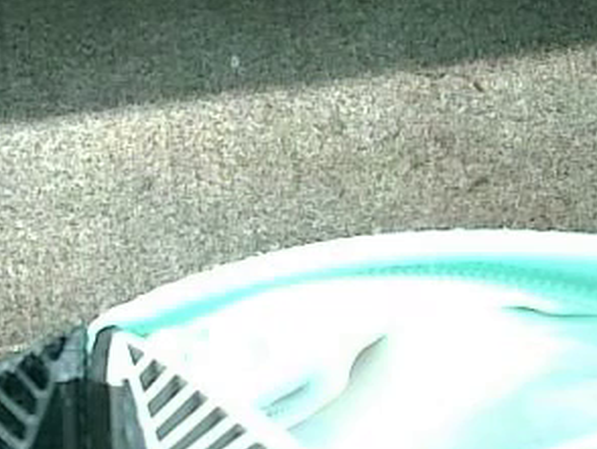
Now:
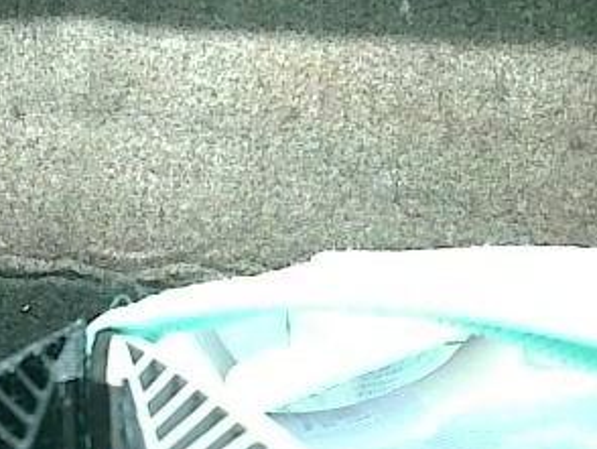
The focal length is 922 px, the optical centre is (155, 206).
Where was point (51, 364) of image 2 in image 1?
on the gripper
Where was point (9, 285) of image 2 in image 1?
out of view
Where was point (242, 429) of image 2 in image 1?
on the gripper
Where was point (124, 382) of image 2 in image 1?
on the gripper
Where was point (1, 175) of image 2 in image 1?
out of view
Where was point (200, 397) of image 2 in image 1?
on the gripper
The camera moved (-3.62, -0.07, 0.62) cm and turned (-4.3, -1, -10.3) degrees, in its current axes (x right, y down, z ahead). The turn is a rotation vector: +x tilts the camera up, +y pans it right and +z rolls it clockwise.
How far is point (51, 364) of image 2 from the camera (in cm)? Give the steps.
Match in image 1: it moves with the camera, so can't triangulate
Estimated depth ≈ 13.2 cm
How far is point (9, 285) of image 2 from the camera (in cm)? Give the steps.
Match in image 1: out of view, so can't triangulate
Estimated depth ≈ 29.1 cm
